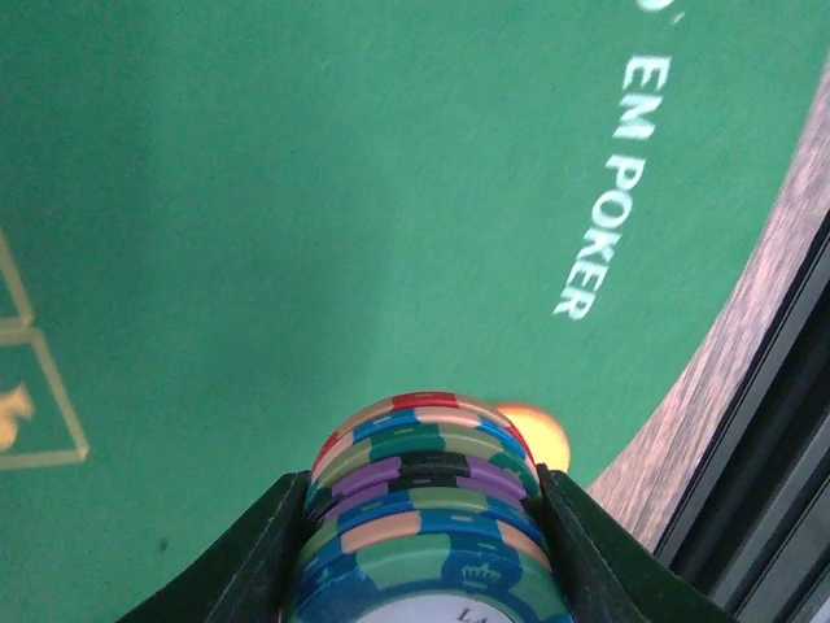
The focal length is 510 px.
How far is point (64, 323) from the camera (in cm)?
13.7
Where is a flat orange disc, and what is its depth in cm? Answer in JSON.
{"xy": [542, 434], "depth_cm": 16.8}
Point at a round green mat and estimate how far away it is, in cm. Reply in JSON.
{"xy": [323, 195], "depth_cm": 13.0}
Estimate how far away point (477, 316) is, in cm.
14.9
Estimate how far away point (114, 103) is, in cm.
11.6
